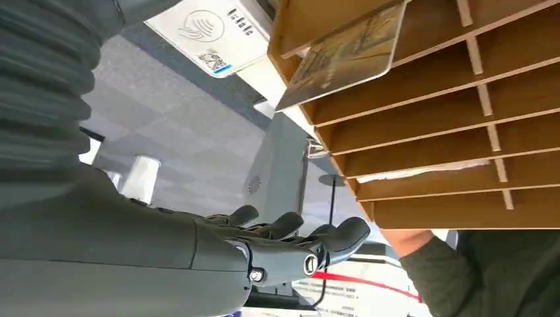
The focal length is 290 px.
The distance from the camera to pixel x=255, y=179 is 1.41 metres.
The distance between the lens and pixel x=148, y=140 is 2.41 metres.
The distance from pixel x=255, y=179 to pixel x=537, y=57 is 1.32 metres.
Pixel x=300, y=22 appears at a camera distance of 0.18 metres.
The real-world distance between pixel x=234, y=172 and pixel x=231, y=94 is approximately 1.29 metres.
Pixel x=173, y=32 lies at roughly 0.22 metres from the camera.
